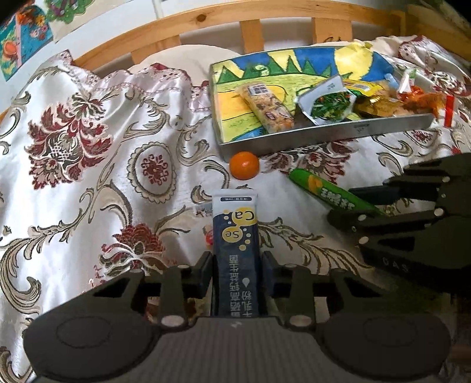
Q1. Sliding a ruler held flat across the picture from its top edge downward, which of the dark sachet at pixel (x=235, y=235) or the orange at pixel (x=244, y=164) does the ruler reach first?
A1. The orange.

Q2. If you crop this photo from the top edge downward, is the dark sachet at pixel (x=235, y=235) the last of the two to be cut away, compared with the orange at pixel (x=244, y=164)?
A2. Yes.

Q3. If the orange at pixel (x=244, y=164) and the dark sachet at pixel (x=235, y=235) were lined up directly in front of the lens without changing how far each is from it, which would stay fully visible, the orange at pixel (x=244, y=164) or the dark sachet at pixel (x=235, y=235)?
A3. The dark sachet.

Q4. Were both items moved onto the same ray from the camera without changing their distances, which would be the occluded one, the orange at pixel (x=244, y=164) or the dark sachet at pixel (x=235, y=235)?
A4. The orange.

